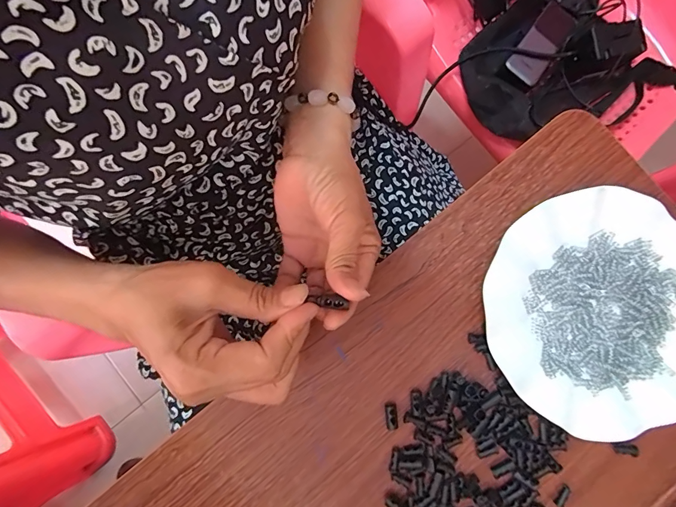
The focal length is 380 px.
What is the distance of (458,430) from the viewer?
299 mm

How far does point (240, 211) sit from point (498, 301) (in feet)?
0.782

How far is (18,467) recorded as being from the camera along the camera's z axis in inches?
27.95

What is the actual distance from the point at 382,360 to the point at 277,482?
0.417 feet

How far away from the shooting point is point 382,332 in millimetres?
316

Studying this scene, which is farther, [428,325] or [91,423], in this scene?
[91,423]

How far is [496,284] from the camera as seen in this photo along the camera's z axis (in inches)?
11.72

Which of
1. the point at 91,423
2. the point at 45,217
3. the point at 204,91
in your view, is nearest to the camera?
the point at 204,91

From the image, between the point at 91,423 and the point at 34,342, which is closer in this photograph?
the point at 34,342

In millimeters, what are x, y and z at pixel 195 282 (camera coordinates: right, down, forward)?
(-79, 16, 225)

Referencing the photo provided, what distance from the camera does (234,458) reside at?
1.031 ft

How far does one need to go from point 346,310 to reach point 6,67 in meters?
0.192

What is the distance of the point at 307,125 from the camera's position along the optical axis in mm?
277

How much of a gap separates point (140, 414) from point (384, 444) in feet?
2.371

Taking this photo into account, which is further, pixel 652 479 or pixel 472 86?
pixel 472 86

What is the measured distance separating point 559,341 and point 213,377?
0.262m

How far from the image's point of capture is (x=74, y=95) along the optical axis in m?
0.179

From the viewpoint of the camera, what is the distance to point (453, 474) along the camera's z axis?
296 millimetres

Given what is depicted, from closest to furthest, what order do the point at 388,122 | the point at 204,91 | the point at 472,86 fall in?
the point at 204,91
the point at 388,122
the point at 472,86

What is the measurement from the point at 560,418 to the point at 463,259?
14.1 cm

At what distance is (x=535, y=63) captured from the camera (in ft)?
1.711

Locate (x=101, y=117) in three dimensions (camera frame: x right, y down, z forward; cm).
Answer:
(-10.8, -6.3, 18.8)

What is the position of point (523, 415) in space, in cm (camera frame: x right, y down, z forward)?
(14.9, 13.0, 29.4)
